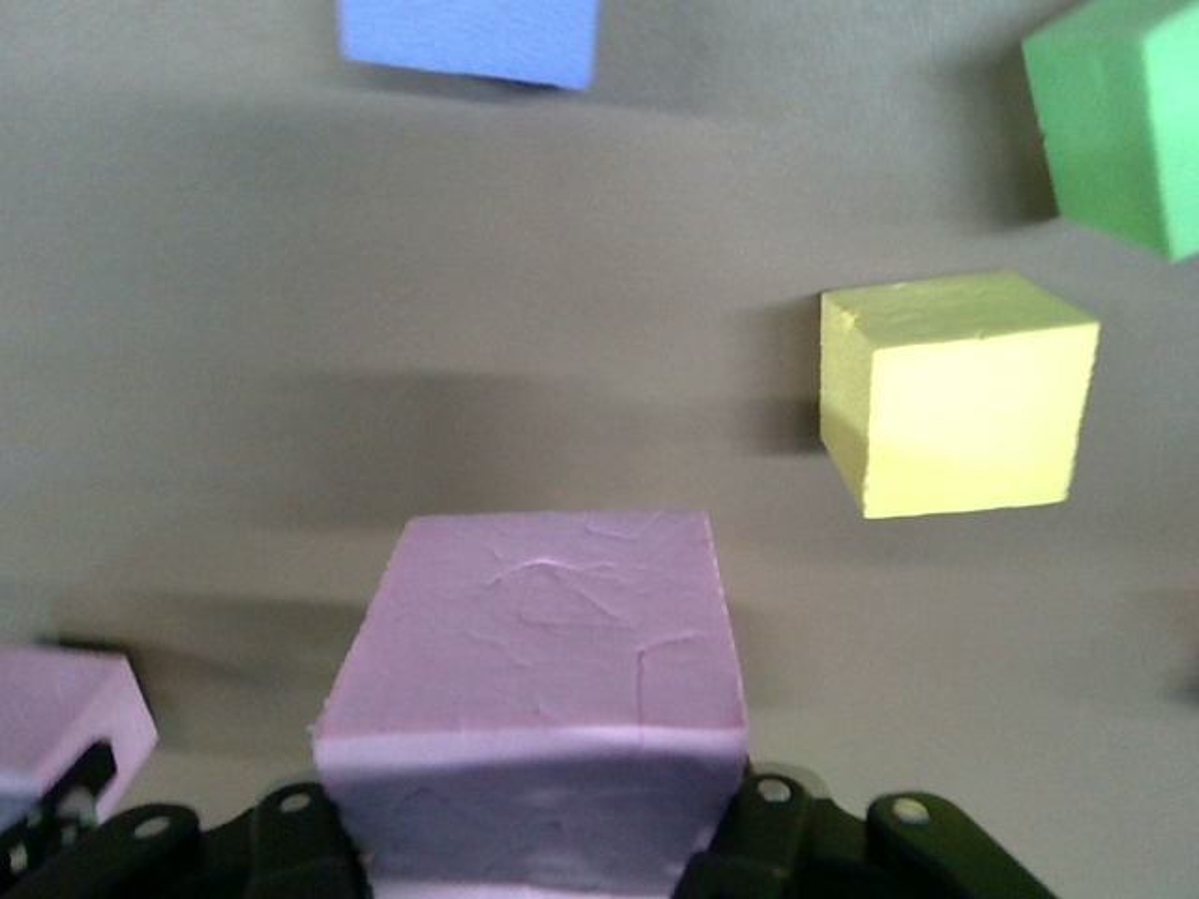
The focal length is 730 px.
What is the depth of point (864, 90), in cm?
22.0
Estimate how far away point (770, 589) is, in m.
0.31
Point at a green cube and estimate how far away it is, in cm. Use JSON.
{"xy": [1113, 66], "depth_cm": 17.7}
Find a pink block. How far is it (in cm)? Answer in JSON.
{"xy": [531, 722], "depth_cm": 11.0}
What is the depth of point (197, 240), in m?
0.24
